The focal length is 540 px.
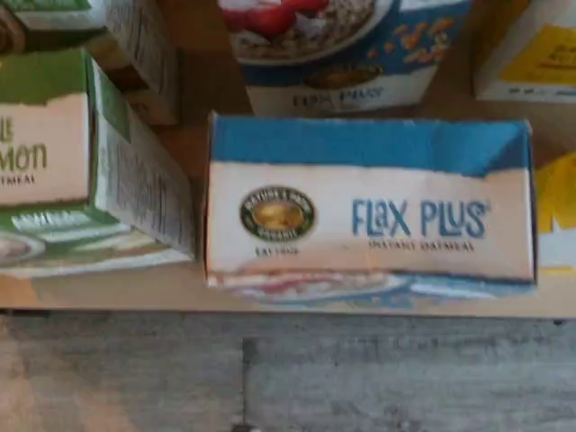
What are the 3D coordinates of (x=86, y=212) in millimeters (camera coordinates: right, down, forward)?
(-80, -5, 209)

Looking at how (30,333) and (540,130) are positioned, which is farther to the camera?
(30,333)

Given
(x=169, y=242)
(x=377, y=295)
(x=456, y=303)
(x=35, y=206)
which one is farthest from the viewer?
(x=456, y=303)

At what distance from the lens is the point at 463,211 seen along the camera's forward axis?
0.209 meters

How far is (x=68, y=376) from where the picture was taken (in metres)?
0.476

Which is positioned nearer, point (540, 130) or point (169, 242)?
point (169, 242)

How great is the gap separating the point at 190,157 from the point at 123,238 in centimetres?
15.6

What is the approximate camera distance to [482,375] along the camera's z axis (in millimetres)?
468

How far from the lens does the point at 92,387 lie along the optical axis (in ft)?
1.555

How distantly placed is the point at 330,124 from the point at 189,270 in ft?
0.738

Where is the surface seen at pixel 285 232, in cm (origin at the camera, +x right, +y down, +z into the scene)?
(-0.4, 0.3, 20.7)

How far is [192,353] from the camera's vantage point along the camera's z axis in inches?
18.72

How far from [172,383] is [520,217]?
356 millimetres

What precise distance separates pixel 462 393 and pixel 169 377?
25.2cm

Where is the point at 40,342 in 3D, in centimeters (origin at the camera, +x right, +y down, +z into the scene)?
(-22.5, 10.3, 48.1)

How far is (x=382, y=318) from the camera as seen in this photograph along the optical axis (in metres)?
0.477

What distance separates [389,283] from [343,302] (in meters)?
0.120

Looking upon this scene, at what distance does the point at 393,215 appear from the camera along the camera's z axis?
210 millimetres

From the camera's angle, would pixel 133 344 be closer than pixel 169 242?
No

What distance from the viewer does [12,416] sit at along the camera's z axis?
0.474 metres

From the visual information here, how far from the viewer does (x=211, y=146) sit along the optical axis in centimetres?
21.1

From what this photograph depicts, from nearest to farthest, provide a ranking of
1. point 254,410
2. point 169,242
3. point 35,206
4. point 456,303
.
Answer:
point 35,206 → point 169,242 → point 456,303 → point 254,410

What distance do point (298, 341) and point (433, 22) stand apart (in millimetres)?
288
